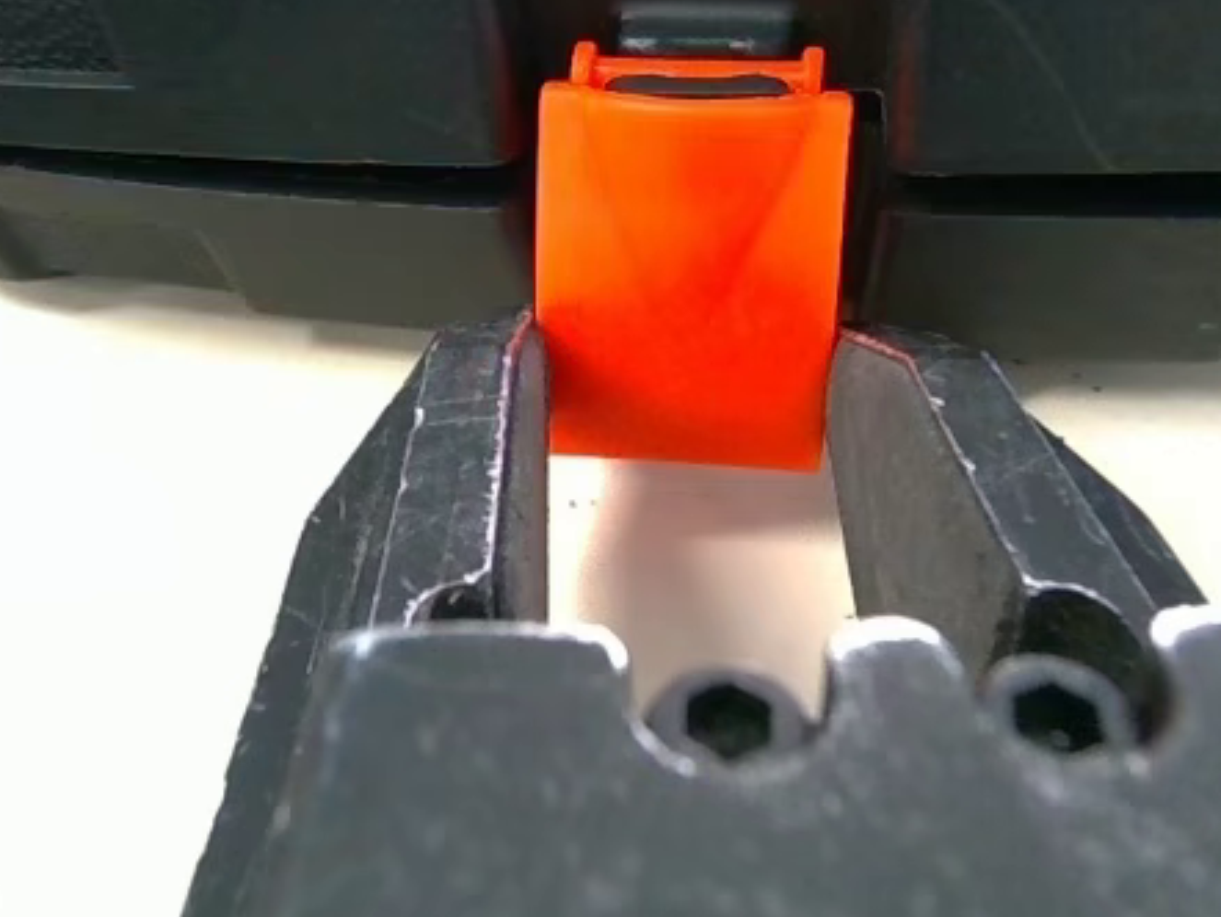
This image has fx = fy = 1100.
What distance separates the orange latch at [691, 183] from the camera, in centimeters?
~9.3cm
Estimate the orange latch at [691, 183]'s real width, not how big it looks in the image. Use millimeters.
~27mm
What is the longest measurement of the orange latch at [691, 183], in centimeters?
~3.7cm
